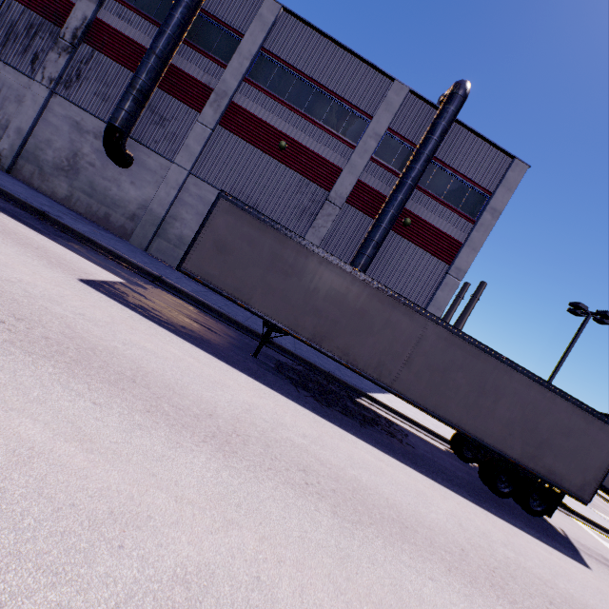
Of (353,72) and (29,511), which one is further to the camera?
(353,72)

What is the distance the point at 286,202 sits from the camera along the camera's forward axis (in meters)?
16.8

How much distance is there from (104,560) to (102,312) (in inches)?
213

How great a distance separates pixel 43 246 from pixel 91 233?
4.88 meters

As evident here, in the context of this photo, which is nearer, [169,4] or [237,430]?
[237,430]

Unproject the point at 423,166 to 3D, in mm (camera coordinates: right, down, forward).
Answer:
(5978, -6930, 15242)

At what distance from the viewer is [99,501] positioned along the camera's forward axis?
268 centimetres

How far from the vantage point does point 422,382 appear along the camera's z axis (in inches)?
382

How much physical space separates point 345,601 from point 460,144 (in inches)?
798

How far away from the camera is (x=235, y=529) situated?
3.18 metres

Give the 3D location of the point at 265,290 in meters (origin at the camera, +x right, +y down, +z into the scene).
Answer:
(-1.24, -0.43, 9.53)

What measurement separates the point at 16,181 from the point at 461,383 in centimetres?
2187

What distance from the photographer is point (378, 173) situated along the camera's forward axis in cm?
1698

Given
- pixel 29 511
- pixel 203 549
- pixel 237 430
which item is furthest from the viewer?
pixel 237 430

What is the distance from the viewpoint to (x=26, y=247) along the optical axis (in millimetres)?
7734

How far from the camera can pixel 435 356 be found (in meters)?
9.70

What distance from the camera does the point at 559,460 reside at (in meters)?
9.88

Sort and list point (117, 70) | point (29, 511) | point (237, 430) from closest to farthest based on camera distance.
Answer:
1. point (29, 511)
2. point (237, 430)
3. point (117, 70)

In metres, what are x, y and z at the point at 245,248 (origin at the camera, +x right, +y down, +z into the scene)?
(-1.85, -1.73, 9.48)

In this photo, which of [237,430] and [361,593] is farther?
[237,430]

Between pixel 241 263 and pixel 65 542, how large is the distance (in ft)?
25.8

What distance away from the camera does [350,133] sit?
55.5ft

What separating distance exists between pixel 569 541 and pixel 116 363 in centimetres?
1375
